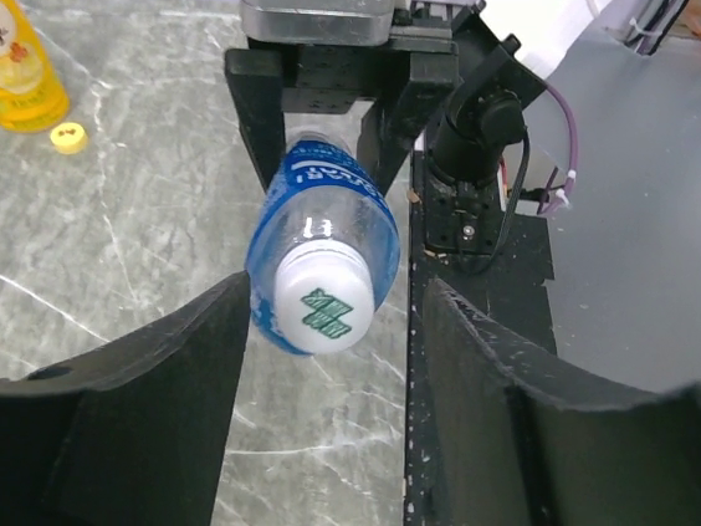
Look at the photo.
Would carrying the white cap at <323, 277> to the small yellow cap at <68, 137> move it farther from the camera or closer to the camera? -> farther
Is the measured width of the small yellow cap at <68, 137> above 6.7 cm? -> no
In the picture, is the small yellow cap at <68, 137> further left or further right than the white cap at <323, 277>? -> left
